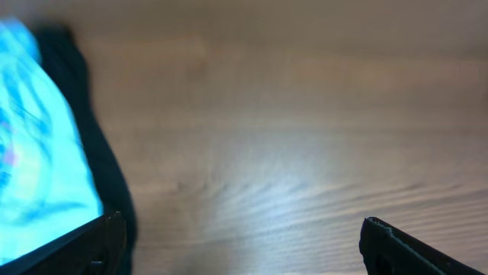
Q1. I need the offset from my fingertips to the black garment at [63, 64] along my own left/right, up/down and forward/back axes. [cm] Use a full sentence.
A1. To touch the black garment, the robot must shift its gripper 27.4 centimeters left, 0.9 centimeters up and 31.0 centimeters forward.

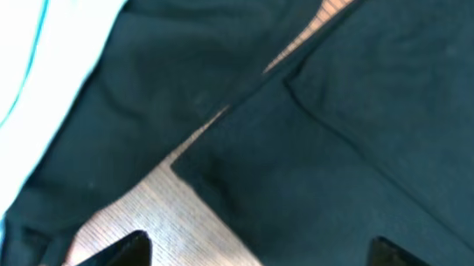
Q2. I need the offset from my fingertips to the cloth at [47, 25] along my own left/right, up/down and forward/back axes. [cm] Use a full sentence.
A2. To touch the cloth at [47, 25], the robot must shift its gripper 12.1 centimeters left, 6.4 centimeters up and 10.2 centimeters forward.

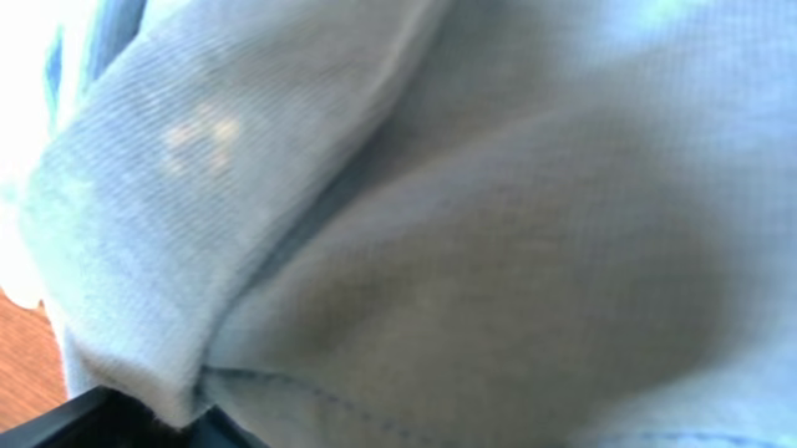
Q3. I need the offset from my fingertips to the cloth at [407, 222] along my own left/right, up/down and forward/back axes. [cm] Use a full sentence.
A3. To touch the cloth at [407, 222], the robot must shift its gripper 0.3 centimeters right, 3.3 centimeters up and 1.2 centimeters forward.

